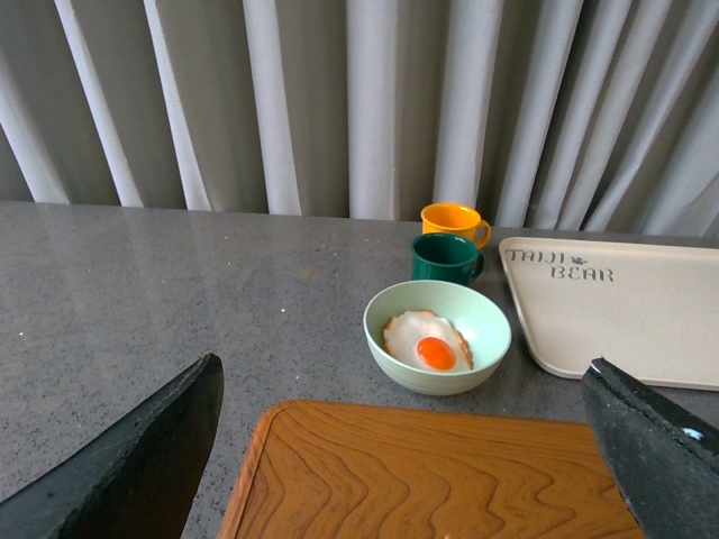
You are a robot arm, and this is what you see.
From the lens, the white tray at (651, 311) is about 20.1 inches away.
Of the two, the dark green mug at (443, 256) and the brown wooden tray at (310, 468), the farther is the dark green mug.
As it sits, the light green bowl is 2.2 inches tall.
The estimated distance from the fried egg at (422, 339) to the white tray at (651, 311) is 11.4 inches.
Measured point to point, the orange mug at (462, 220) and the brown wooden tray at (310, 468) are 15.5 inches apart.
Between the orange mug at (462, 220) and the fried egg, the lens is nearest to the fried egg.
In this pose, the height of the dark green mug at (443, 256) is 2.5 inches.
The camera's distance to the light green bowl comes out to 16.7 inches.
